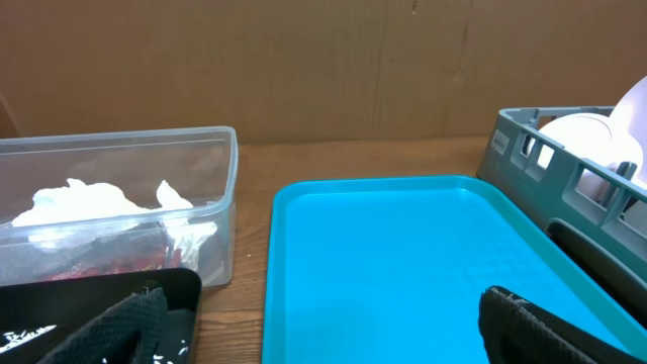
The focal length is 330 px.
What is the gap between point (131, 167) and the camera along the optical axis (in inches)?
15.67

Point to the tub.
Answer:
(122,192)

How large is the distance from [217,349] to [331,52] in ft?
1.513

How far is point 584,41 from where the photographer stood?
57.4 centimetres

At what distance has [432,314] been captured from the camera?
0.284m

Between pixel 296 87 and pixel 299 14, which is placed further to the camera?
pixel 296 87

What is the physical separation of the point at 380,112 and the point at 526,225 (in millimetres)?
317

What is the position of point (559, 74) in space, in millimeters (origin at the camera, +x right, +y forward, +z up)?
(434, 600, 201)

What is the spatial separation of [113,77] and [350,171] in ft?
1.380

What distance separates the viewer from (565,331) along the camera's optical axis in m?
0.067

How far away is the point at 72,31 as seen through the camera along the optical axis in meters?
0.501

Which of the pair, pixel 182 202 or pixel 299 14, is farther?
pixel 299 14

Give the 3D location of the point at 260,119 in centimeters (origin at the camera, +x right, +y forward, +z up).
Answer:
(-11.6, 59.5, 11.5)

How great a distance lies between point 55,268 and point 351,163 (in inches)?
15.72

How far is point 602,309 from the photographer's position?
28.4 centimetres

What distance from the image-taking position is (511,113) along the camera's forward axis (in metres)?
0.473

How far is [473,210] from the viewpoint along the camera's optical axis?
0.422 m

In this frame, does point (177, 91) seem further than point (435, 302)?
Yes
